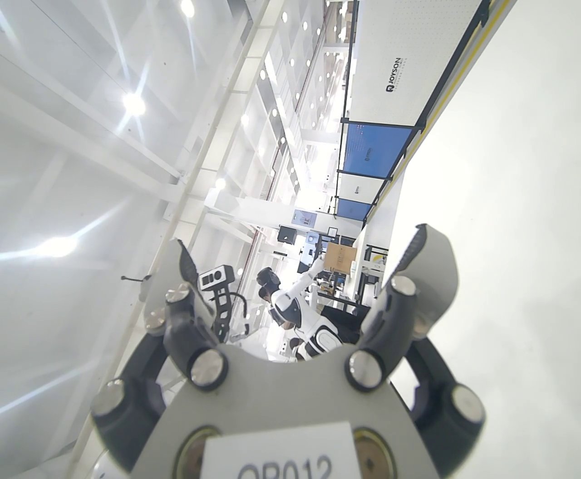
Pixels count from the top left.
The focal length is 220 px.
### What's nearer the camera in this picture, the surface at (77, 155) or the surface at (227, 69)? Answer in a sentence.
In the comparison between the surface at (77, 155) and the surface at (227, 69), the closer to the camera is the surface at (77, 155).

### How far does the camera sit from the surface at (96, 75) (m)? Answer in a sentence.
In this image, the depth of the surface at (96, 75) is roughly 3.88 metres.

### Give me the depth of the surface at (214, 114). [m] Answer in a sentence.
The surface at (214, 114) lies at roughly 6.13 metres from the camera.

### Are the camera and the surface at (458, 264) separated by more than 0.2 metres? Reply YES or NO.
YES.

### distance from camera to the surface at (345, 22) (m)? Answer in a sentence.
The camera is separated from the surface at (345, 22) by 7.48 metres.

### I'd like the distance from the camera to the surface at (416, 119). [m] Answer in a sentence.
From the viewpoint of this photo, the surface at (416, 119) is 2.50 metres away.

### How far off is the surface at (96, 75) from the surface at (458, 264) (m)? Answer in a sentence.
The vector from the surface at (458, 264) to the surface at (96, 75) has a length of 6.18 metres.

